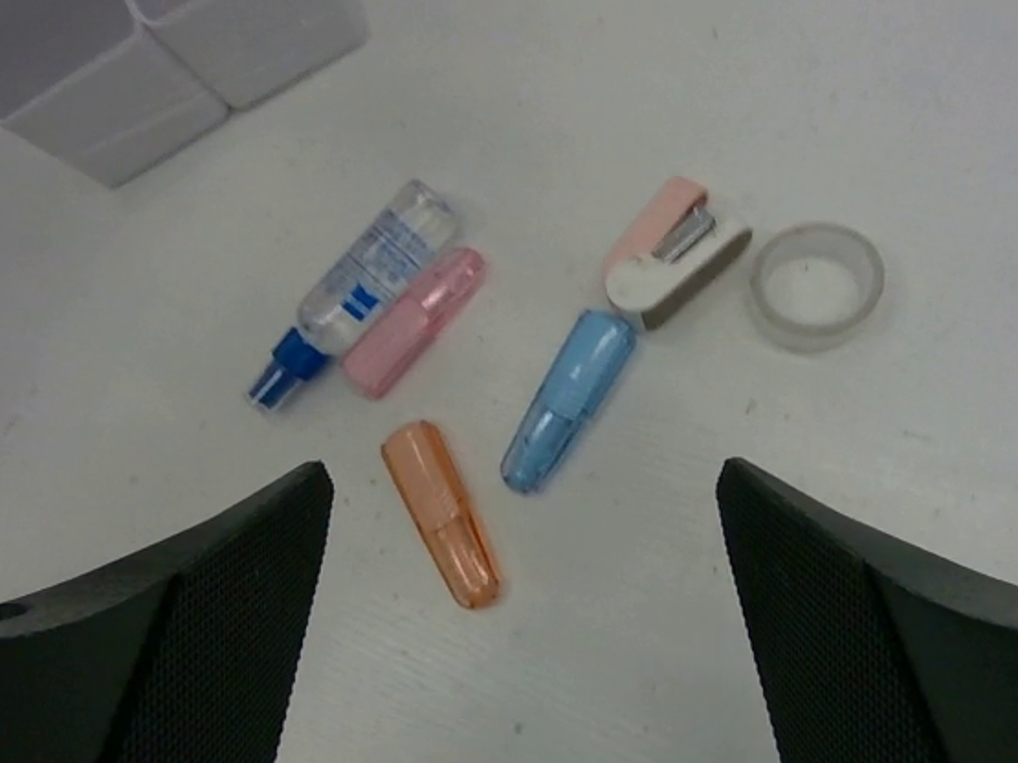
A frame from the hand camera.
Horizontally in the photo, is the path from the blue cap located at (597, 349) to the orange highlighter located at (417, 457) to the right or to the left? Answer: left
Does the width of the orange highlighter located at (417, 457) exceed 0.01 m? Answer: yes
Is the blue cap located at (597, 349) too wide for fingers limited to a 0.01 m opening? Answer: yes
